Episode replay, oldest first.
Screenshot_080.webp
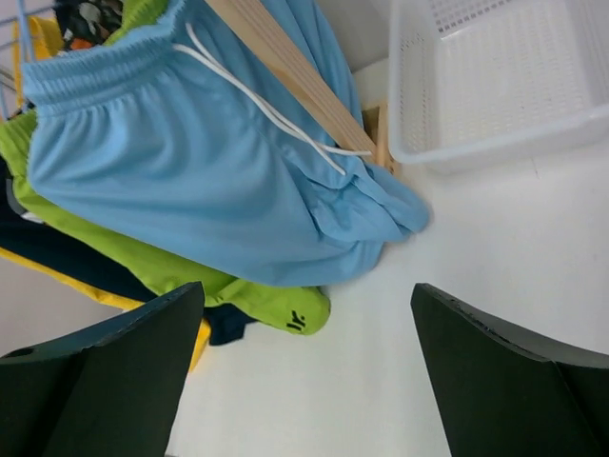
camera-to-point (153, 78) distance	0.348 meters
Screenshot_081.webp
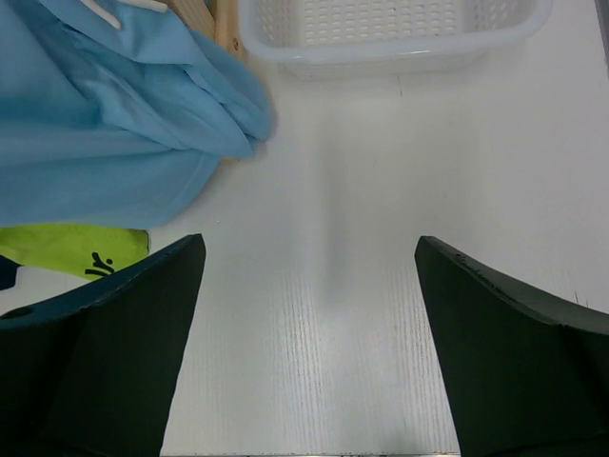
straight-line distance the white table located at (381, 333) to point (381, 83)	0.272 meters
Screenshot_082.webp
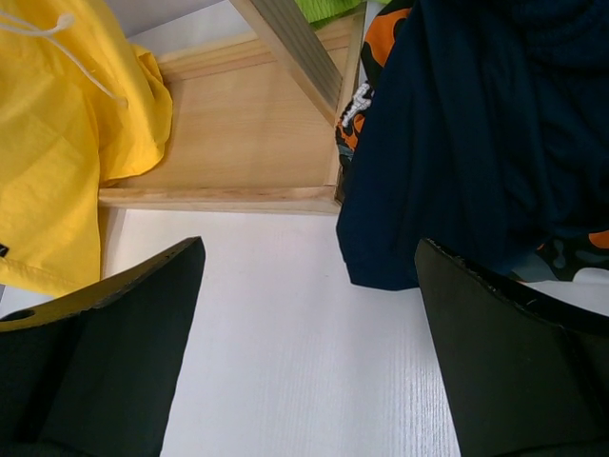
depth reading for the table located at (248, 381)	0.421 meters
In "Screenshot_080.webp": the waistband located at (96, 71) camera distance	0.316 meters
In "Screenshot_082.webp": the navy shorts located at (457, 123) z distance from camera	0.245 meters
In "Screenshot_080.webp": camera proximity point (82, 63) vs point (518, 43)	point (82, 63)
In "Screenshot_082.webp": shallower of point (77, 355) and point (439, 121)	point (77, 355)
